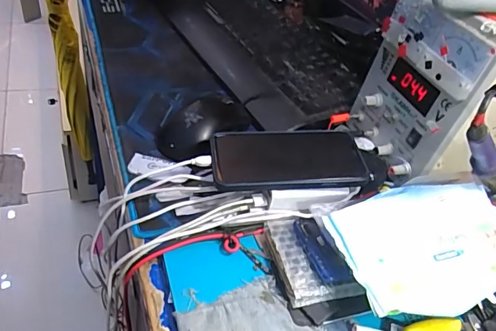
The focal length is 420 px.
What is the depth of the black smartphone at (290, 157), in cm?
44.1
